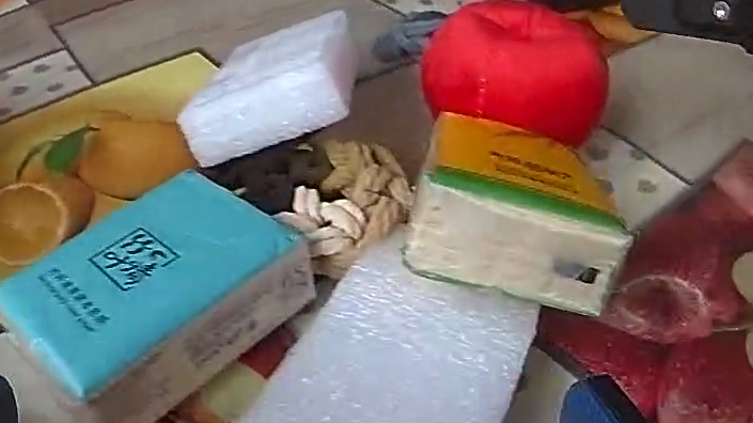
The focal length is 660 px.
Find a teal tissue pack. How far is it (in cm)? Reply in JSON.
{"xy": [157, 292], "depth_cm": 15.5}
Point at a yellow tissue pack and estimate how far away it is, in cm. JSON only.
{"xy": [508, 219], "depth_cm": 14.2}
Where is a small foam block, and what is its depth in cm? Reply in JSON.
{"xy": [275, 89], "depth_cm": 19.6}
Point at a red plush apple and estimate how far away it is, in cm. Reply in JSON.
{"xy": [515, 75], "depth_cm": 20.3}
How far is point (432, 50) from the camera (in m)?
0.23
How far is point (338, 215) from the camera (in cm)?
18.1
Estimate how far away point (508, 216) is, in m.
0.14
